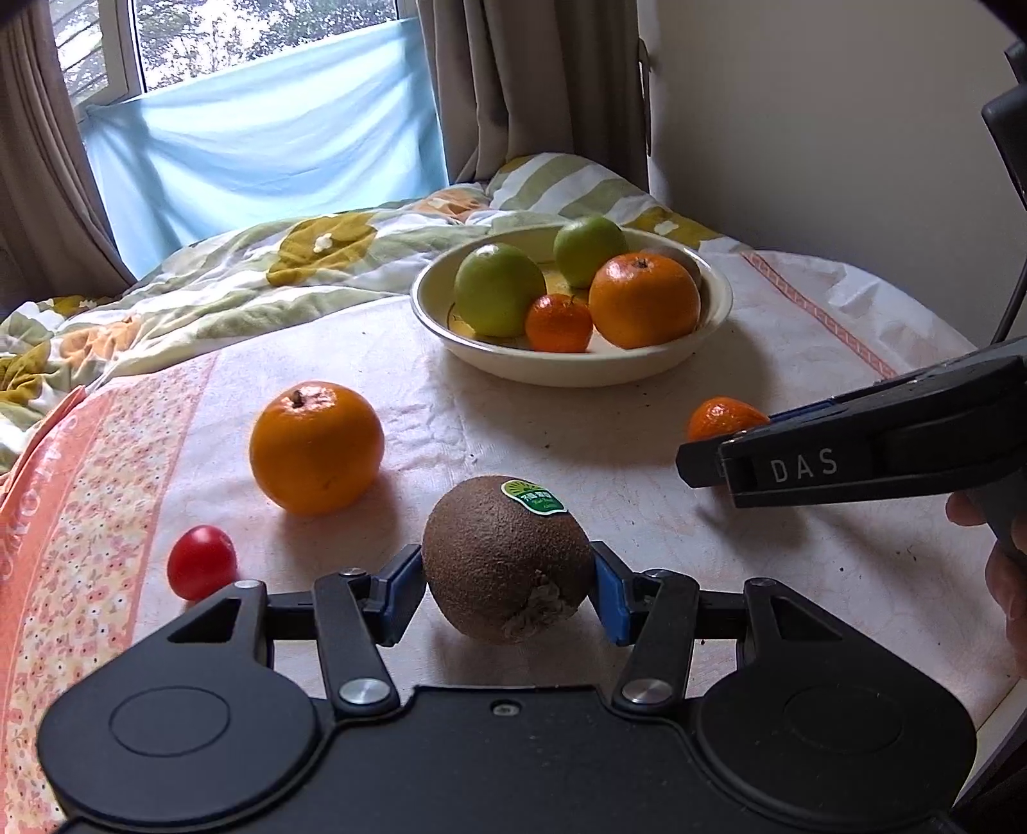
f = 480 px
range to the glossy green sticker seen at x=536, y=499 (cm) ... 13
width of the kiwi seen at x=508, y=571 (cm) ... 4
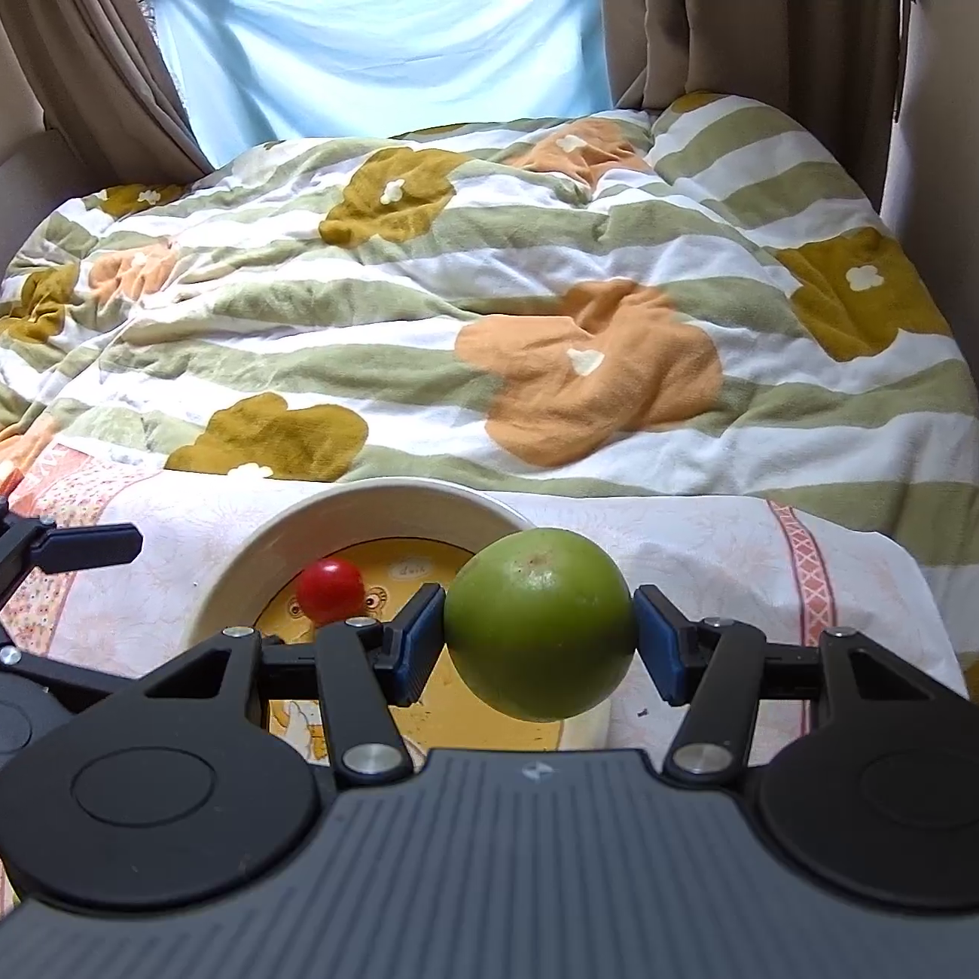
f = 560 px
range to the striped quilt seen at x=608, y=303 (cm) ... 62
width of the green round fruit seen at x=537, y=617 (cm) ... 4
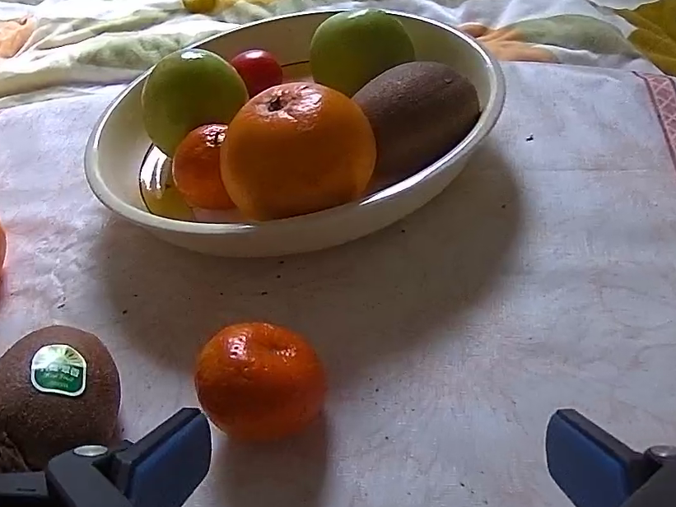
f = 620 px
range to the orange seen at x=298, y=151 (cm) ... 21
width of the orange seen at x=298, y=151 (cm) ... 6
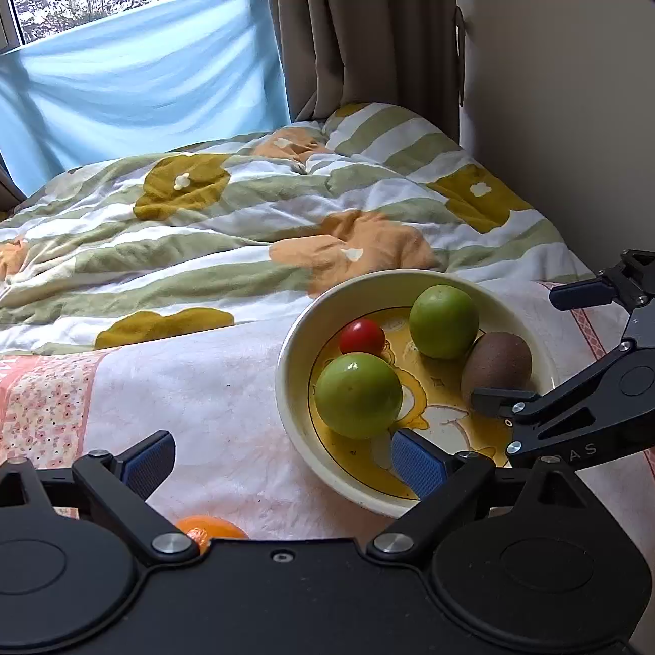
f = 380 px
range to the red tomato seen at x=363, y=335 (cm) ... 26
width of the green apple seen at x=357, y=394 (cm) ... 5
